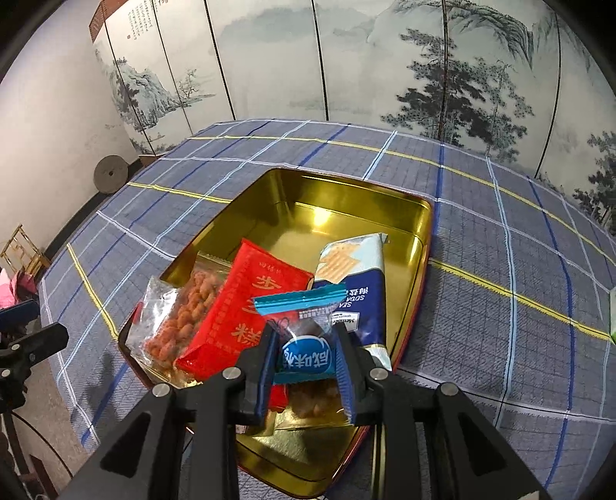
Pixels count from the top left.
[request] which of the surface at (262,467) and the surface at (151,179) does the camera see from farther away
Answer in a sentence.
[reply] Between the surface at (262,467) and the surface at (151,179), the object deeper in the scene is the surface at (151,179).
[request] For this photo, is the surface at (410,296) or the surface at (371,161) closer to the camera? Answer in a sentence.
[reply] Checking the surface at (410,296) against the surface at (371,161), the one with less depth is the surface at (410,296).
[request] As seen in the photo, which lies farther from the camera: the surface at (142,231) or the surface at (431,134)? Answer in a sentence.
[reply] Of the surface at (142,231) and the surface at (431,134), the one farther from the camera is the surface at (431,134).
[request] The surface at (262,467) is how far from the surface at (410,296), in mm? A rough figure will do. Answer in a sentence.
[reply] The surface at (410,296) and the surface at (262,467) are 173 mm apart.
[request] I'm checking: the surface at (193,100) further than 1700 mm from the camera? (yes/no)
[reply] No
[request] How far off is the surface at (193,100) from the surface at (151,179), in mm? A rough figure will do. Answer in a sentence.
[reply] The estimated distance from the surface at (193,100) to the surface at (151,179) is 1046 mm.
